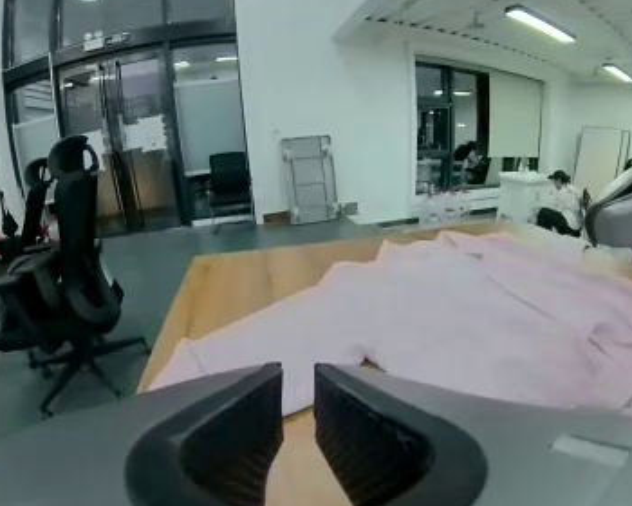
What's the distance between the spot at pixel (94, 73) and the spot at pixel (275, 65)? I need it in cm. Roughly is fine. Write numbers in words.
two hundred forty-eight centimetres

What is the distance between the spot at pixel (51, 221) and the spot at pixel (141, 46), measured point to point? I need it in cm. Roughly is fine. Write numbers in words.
two hundred seventy-two centimetres

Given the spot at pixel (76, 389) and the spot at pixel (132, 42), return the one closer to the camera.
the spot at pixel (76, 389)

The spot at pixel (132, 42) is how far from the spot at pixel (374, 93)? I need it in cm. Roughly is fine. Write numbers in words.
three hundred thirty-three centimetres

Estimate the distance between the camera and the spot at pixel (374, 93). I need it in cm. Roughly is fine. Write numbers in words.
three hundred thirty-three centimetres

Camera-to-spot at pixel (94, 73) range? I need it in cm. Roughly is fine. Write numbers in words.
two hundred fifty centimetres

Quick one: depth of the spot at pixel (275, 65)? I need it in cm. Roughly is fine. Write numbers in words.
two hundred ninety centimetres

